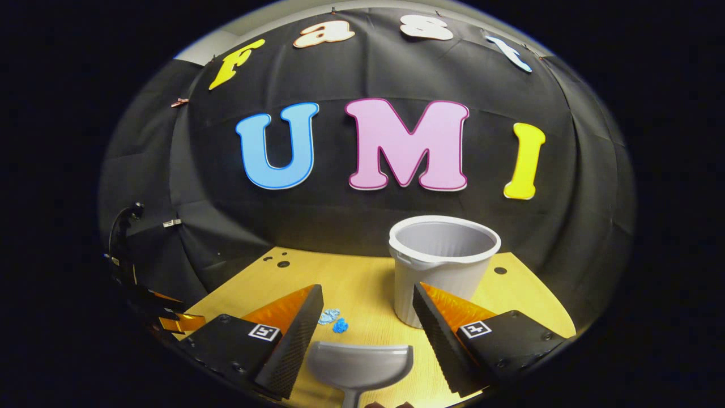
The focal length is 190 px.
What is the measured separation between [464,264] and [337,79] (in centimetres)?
65.2

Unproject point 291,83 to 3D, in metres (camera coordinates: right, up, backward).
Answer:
(-0.253, 0.497, -0.447)

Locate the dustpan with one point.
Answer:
[359, 366]

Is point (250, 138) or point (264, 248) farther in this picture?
point (264, 248)

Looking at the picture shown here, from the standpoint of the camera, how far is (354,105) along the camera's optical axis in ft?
1.52

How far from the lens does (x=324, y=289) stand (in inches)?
19.46

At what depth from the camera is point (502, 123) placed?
403 mm

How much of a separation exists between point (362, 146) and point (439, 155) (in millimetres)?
231

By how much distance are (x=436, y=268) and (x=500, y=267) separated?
19.23 inches

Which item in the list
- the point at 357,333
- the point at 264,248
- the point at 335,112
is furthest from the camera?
the point at 264,248

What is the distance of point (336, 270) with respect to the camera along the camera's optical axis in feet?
1.98

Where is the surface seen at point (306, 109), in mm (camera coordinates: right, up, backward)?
(-183, 360, -480)

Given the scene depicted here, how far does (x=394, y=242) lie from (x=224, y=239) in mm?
748

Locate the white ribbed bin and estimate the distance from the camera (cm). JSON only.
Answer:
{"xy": [440, 261], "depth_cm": 23.1}

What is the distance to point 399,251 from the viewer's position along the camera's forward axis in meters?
0.27

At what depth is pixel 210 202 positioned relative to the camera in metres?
0.57

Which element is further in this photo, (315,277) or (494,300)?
(315,277)

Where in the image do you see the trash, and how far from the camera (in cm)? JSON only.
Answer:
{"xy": [340, 327], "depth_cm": 32.8}

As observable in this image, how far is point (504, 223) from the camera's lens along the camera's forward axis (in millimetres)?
524

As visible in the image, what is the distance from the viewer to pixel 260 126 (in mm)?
503
